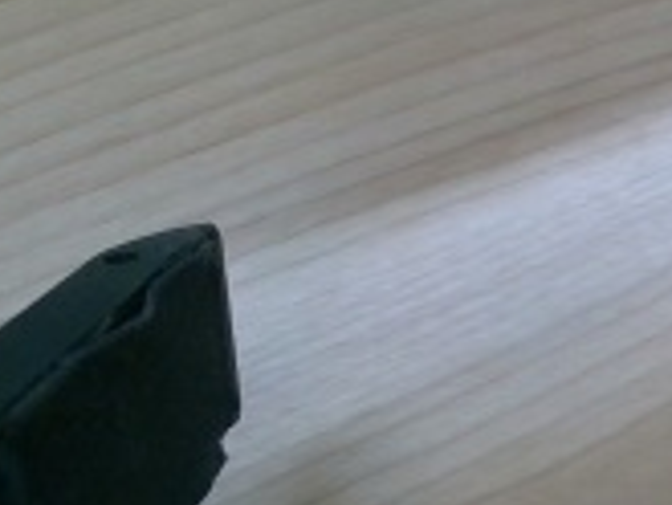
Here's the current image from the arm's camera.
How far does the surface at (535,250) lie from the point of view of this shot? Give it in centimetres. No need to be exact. Roughly 13 centimetres
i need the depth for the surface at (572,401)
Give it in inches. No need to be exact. Roughly 5 inches
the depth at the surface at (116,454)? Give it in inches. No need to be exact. Roughly 3 inches
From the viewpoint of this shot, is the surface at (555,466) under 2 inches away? No
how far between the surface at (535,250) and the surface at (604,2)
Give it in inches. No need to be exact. Roughly 2 inches
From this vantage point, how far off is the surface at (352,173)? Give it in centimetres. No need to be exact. Roughly 14 centimetres
